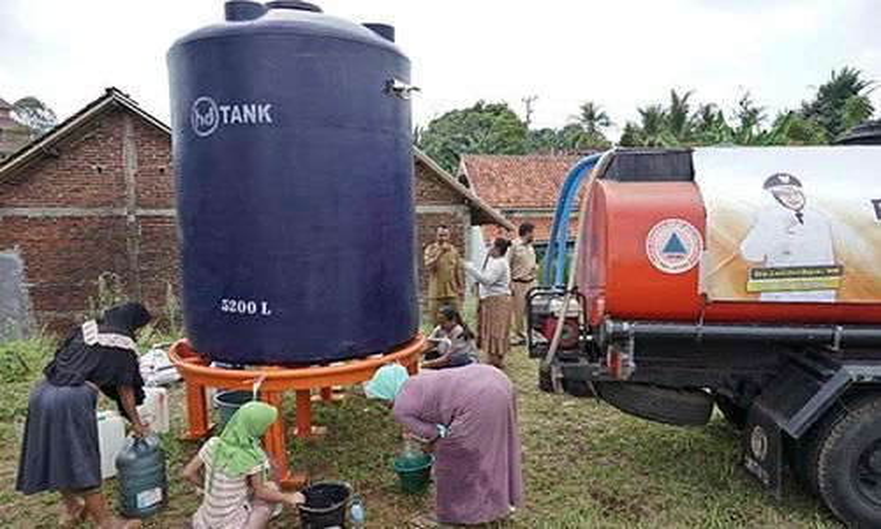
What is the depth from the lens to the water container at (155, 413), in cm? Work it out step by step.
Edges: (153, 387), (154, 433)
Real size across the view ≈ 37.9 cm
Apparent size = √((154 - 153)² + (433 - 387)²) = 46 px
Focal length ≈ 640 px
Distance from the camera = focal length × real size / apparent size = 640 × 37.9 / 46 = 527.3 cm
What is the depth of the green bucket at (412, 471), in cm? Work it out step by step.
Edges: (413, 456), (412, 493)
Real size across the view ≈ 25.2 cm
Apparent size = √((413 - 412)² + (493 - 456)²) = 37 px
Distance from the camera = focal length × real size / apparent size = 640 × 25.2 / 37 = 435.9 cm
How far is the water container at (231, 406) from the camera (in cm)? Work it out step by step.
Edges: (218, 424), (252, 392)
Real size across the view ≈ 37.2 cm
Apparent size = √((252 - 218)² + (424 - 392)²) = 47 px
Distance from the camera = focal length × real size / apparent size = 640 × 37.2 / 47 = 506.6 cm
